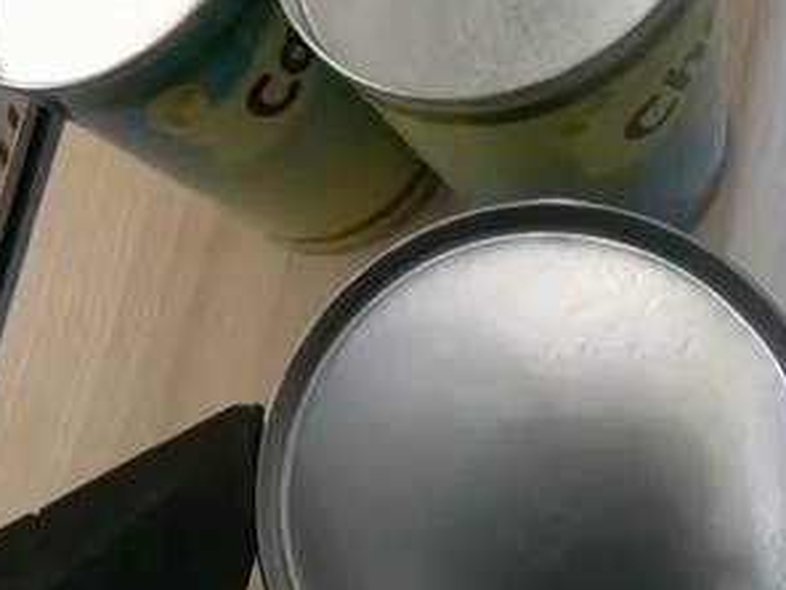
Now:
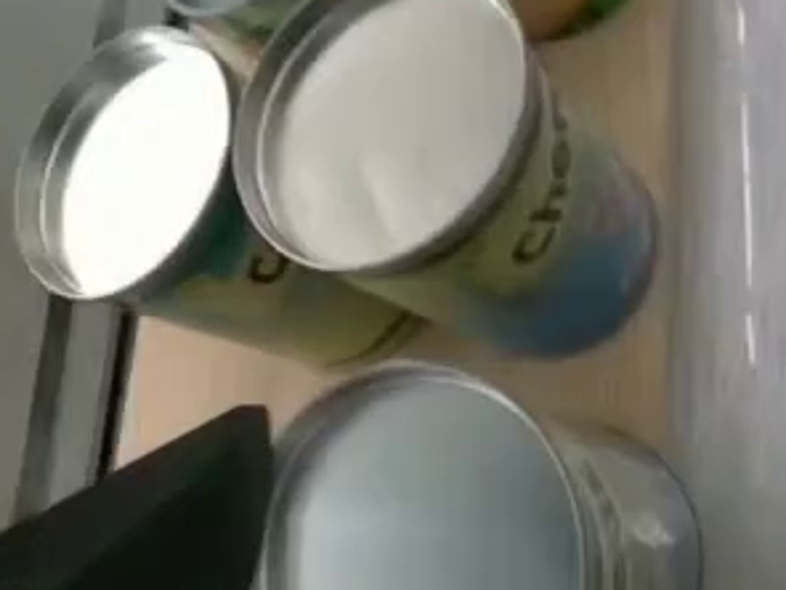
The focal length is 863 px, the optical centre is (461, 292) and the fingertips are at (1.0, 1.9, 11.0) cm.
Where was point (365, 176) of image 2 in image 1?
out of view
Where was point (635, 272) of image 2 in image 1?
[707, 187]
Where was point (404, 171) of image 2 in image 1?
out of view
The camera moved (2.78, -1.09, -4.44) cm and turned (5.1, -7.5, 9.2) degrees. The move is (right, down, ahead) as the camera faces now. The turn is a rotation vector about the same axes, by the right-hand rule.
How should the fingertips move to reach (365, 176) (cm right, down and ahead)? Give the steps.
Same point in image 1: out of view, so can't triangulate
Depth by eye ≈ 16.7 cm
Right of the camera = (x − centre x) × depth ÷ focal length = (365 − 461) × 16.7 ÷ 863 = -1.9 cm
Down from the camera = (y − centre y) × depth ÷ focal length = (176 − 292) × 16.7 ÷ 863 = -2.2 cm
Offset = (right, down, depth) − fingertips = (-1.9, -2.2, 16.7) − (1.0, 1.9, 11.0) = (-2.9, -4.1, 5.7) cm
Is that point where the fingertips would close? no
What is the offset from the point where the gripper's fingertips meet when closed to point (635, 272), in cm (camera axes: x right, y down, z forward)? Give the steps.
Same point in image 1: (707, 187)
Lens distortion: small
With the camera's turn undone = (707, 187) rotated by (-5.1, 7.5, -9.2) degrees = (816, 212)
Shift in x = 816 − 635 = 181 px
Pixels from centre = 816 − 461 = 355 px
Depth = (focal length × move right − pixels from centre × move ahead) ÷ shift = (863 × 2.78 − 355 × (-4.44)) ÷ 181 = (2399.14 − (-1576.2)) ÷ 181 = 3975.34 ÷ 181 = 22.0 cm
Right of the camera = (x − centre x) × depth ÷ focal length = (635 − 461) × 22.0 ÷ 863 = 4.4 cm
Down from the camera = (y − centre y) × depth ÷ focal length = (272 − 292) × 22.0 ÷ 863 = -0.5 cm
Offset = (right, down, depth) − fingertips = (4.4, -0.5, 22.0) − (1.0, 1.9, 11.0) = (3.4, -2.4, 11.0) cm
Is that point where the fingertips would close? no
